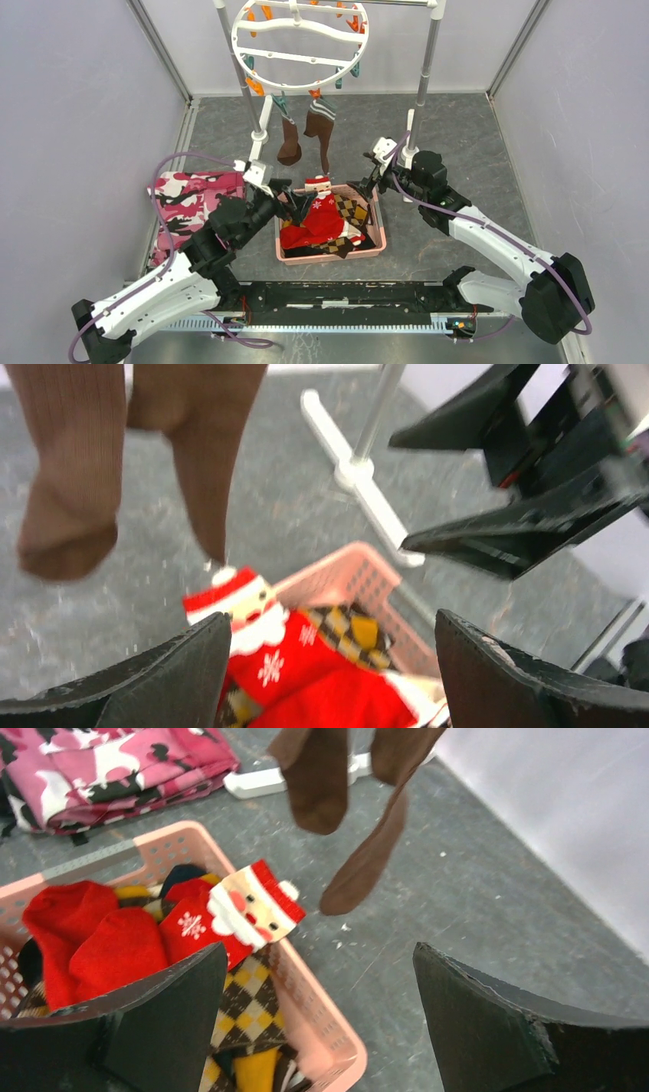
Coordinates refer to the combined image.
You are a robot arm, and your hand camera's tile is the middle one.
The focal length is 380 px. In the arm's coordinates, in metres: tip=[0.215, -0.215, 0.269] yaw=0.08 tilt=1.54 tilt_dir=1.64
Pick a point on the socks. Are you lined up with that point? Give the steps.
Socks: pixel (72, 494)
Spot straight below the gripper: (267, 726)
Offset right in the picture ≈ -0.137 m
Offset up in the picture ≈ 0.087 m
Picture right, in the arm's axes = (cos(yaw), sin(yaw)) = (cos(0.08), sin(0.08)) = (0.997, 0.080)
Picture up, in the arm's axes = (-sin(yaw), cos(yaw)) = (-0.080, 0.997)
Move = offset right * picture right + offset up * picture up = -0.137 * (0.997, 0.080) + 0.087 * (-0.080, 0.997) = (-0.144, 0.076) m
Target = tip + move = (0.215, -0.215) + (-0.144, 0.076) = (0.071, -0.139) m
Length of the move = sqrt((-0.144)^2 + 0.076^2) = 0.163 m
Lined up (within 0.02 m)? 0.163 >= 0.02, so no
